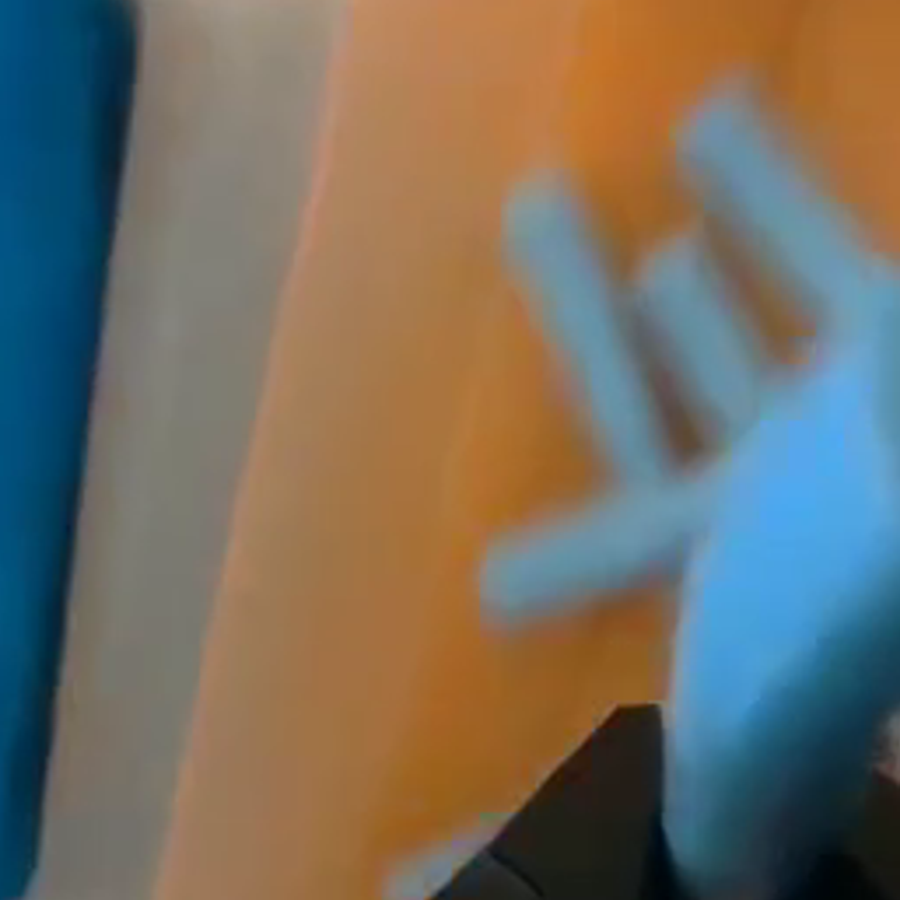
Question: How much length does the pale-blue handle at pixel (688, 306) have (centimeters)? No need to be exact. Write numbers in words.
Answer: Four centimetres.

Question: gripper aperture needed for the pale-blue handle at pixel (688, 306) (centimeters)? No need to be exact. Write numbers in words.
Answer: Two centimetres.

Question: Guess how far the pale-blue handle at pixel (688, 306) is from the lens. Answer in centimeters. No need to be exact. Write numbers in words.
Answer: Twenty-two centimetres.

